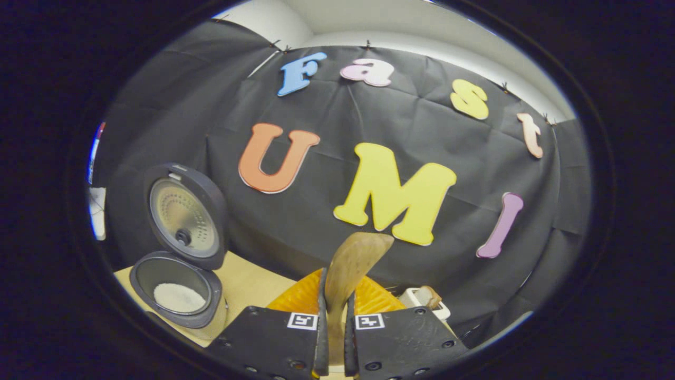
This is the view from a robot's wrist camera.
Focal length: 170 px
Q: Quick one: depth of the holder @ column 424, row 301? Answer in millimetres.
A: 415 millimetres.
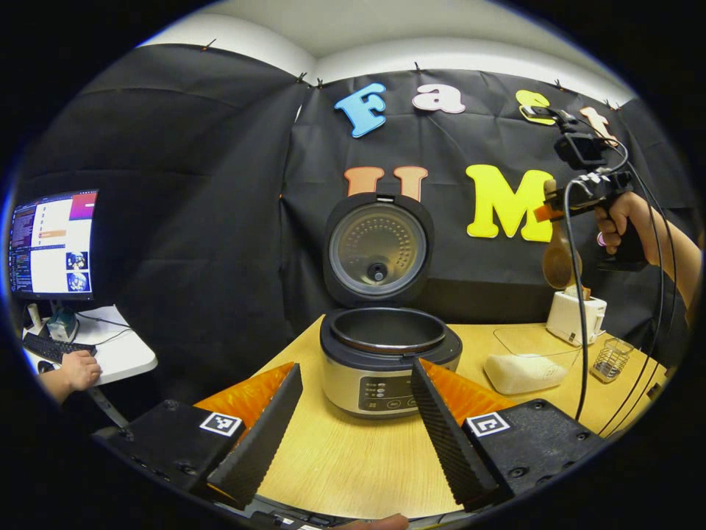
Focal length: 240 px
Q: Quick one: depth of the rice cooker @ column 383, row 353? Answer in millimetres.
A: 261 millimetres.
